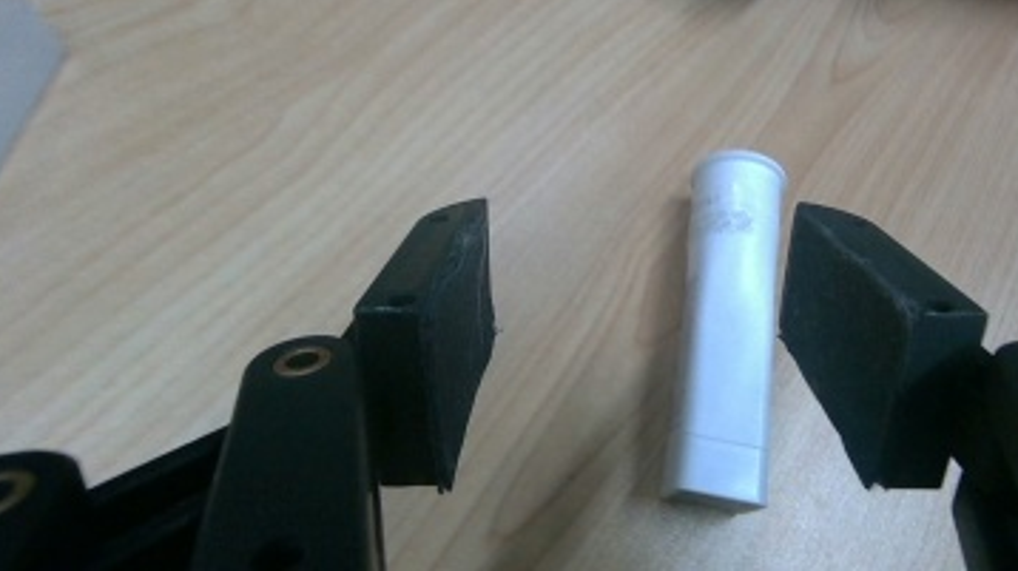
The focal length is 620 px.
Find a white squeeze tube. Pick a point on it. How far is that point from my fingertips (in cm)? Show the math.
Where the fingertips would meet: at (639, 265), depth ≈ 11.2 cm
White squeeze tube: at (715, 475), depth ≈ 12.8 cm
Ahead = object depth - fingertip depth = 12.8 - 11.2 = 1.6 cm
Right of the fingertips ≈ 1.7 cm
Down from the fingertips ≈ 4.5 cm
Distance = √(ahead² + right² + down²) = √(1.6² + 1.7² + 4.5²) = 5.1 cm
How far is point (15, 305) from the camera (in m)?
0.15
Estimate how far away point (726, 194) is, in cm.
16.1
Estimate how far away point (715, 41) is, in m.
0.23
